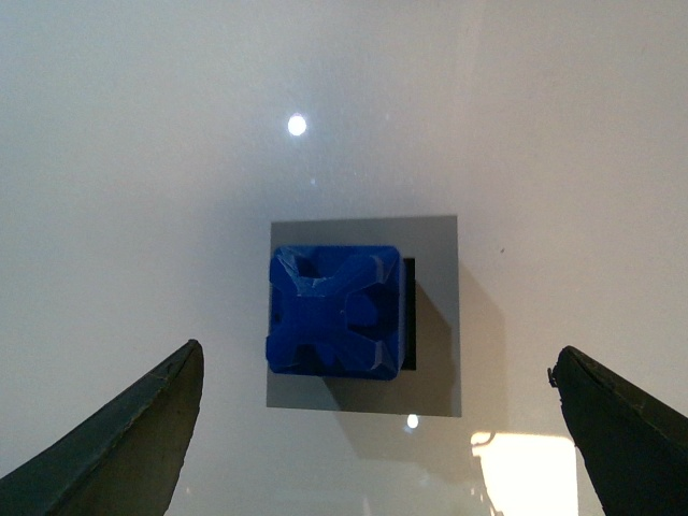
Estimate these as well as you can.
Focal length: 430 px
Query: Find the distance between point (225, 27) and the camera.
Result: 30.2 centimetres.
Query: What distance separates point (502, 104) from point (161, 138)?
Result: 23.0 centimetres.
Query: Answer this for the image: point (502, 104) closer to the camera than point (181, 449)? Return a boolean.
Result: False
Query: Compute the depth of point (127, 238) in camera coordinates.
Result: 29.8 centimetres.
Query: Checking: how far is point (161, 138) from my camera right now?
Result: 30.2 centimetres.
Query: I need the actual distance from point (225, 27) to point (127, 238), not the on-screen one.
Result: 16.5 centimetres.
